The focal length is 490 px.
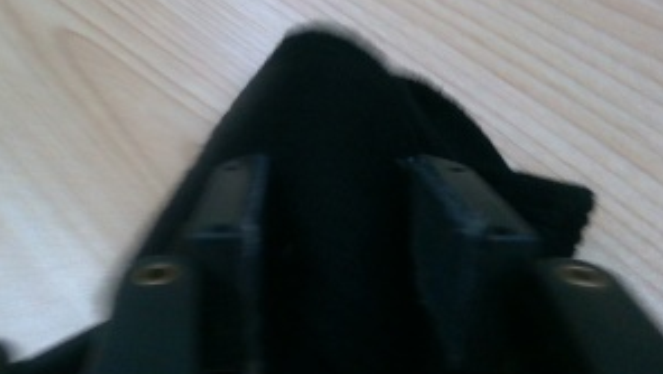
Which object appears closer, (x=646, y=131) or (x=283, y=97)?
(x=283, y=97)

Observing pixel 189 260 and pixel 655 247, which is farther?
pixel 655 247

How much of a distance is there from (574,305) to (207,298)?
0.160 feet

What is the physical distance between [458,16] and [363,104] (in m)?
0.054

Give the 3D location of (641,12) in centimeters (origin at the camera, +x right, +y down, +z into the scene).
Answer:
(9.3, -5.3, 15.3)

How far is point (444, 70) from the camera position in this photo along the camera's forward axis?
140mm

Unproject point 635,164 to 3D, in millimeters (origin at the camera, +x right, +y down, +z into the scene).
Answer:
(78, -6, 132)

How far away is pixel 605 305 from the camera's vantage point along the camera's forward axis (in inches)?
2.55

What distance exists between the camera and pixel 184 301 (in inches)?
2.41

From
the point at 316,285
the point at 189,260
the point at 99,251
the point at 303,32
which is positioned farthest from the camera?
the point at 303,32

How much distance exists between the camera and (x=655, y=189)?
0.425ft

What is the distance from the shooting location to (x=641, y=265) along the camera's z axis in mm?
121

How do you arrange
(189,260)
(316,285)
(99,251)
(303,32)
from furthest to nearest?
(303,32) > (99,251) > (316,285) > (189,260)

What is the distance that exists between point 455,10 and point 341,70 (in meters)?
0.051

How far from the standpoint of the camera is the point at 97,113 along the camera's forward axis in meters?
0.127

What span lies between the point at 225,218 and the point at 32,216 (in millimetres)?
70

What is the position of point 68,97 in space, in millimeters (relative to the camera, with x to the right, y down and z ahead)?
(-73, -25, 129)

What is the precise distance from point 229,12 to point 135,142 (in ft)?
0.165

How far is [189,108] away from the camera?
130mm

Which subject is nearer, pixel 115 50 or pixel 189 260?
pixel 189 260

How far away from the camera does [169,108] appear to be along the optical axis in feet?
0.424

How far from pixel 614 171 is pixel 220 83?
0.106 metres

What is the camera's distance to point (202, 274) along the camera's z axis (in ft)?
0.227
